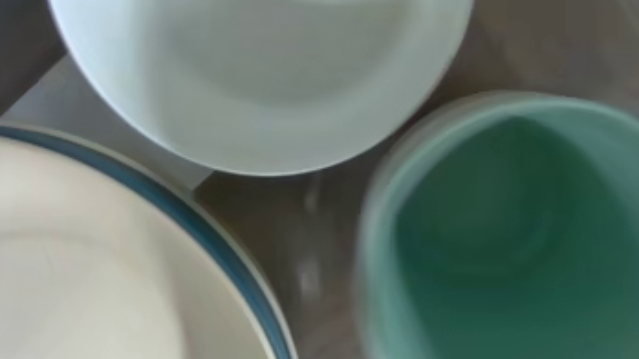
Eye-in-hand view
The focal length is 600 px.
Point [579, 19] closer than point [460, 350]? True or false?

False.

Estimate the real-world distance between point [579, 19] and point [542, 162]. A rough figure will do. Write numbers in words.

Seven centimetres.

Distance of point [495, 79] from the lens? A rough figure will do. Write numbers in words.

Twenty-four centimetres.

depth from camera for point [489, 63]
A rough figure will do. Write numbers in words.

Twenty-three centimetres.

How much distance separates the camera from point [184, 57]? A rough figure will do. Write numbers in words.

Twenty-two centimetres.

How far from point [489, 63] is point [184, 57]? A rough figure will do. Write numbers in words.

Twelve centimetres.

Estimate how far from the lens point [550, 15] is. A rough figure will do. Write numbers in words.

Twenty-three centimetres.

